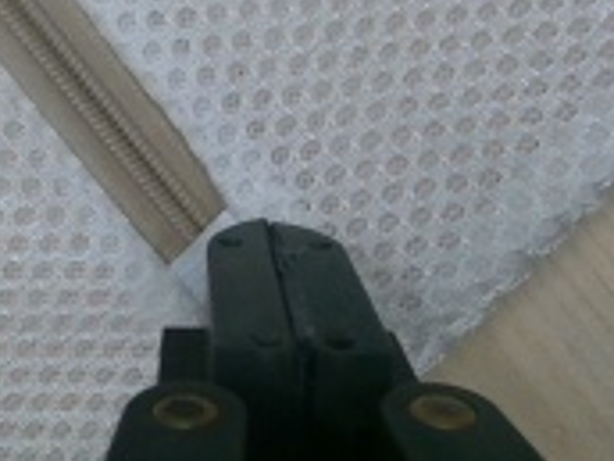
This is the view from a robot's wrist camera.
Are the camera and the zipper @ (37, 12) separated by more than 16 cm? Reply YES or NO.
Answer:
NO.
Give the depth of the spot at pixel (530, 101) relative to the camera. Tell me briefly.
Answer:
Estimated at 9.8 cm.
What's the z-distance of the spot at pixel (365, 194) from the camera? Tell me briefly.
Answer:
It's roughly 9.9 cm from the lens.
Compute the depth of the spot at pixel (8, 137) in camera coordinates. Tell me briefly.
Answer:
11.2 cm from the camera.
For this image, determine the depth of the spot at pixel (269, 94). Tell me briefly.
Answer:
Depth: 9.9 cm.
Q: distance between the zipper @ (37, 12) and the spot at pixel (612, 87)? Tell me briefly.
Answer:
That's roughly 8.0 cm.
